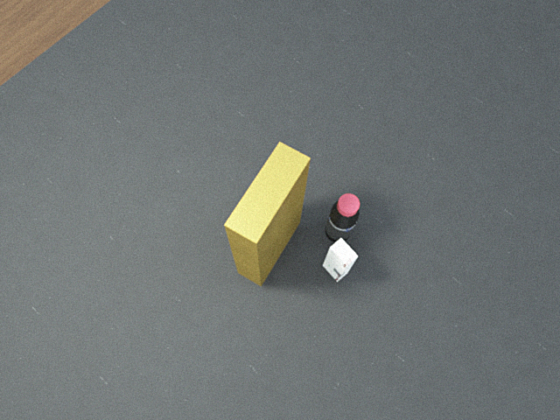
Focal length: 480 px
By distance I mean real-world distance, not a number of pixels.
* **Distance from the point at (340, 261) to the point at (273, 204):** 6.8 inches
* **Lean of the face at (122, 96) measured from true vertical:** 90°
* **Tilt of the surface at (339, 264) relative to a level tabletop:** 90°
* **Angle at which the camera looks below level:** 69°
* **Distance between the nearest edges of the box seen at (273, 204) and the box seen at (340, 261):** 2.7 inches
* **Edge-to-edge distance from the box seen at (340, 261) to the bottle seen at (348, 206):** 1.0 inches
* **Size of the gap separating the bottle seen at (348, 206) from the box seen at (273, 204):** 1.7 inches
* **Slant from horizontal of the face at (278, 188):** 0°
